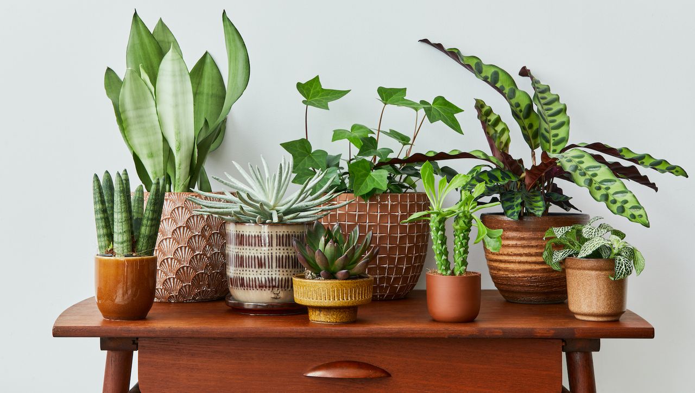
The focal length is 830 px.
1. What does the striped ceramic pot @ (x=262, y=261) measure across?
4.3 inches
2. Given the rattlesnake calathea plant @ (x=553, y=150) and the yellow glazed footed pot @ (x=332, y=298), return the one closer to the camera.
The yellow glazed footed pot
3. The rattlesnake calathea plant @ (x=553, y=150) — how long is it?
16.8 inches
4. Work out how long the potted plant @ (x=179, y=146) is.
16.6 inches
